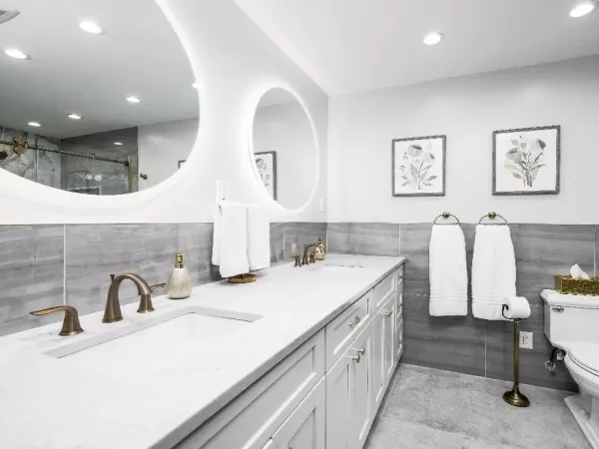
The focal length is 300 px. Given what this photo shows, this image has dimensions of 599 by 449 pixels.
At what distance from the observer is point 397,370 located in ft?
7.65

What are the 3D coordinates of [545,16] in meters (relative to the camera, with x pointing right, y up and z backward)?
(1.38, 1.17, -1.56)

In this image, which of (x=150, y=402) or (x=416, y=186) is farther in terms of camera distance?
(x=416, y=186)

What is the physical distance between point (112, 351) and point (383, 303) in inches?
54.2

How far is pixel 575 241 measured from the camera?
74.9 inches

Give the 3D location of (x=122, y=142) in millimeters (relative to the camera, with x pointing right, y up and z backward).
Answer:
(-605, 285, -1107)

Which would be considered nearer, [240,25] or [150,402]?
[150,402]

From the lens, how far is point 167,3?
122 centimetres

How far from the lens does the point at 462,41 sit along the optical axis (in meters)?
1.84

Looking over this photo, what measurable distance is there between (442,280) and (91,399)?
2.19m

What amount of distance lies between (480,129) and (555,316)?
141cm

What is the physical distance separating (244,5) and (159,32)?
66 centimetres

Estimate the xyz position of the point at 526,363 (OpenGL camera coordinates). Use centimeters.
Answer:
(165, -101, -203)

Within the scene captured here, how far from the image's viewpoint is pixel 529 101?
6.72ft

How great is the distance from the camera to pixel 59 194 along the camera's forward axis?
94cm

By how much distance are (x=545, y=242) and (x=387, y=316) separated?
1.29 m

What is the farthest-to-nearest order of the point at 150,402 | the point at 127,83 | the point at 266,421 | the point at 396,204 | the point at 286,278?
the point at 396,204, the point at 286,278, the point at 127,83, the point at 266,421, the point at 150,402

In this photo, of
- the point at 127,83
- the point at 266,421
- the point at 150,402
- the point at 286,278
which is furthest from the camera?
the point at 286,278

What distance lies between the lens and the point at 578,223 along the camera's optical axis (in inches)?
74.8

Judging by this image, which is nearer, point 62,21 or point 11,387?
point 11,387

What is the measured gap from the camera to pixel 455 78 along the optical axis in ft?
7.50

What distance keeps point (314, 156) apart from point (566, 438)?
2.40 meters

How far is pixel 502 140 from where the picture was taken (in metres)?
2.10
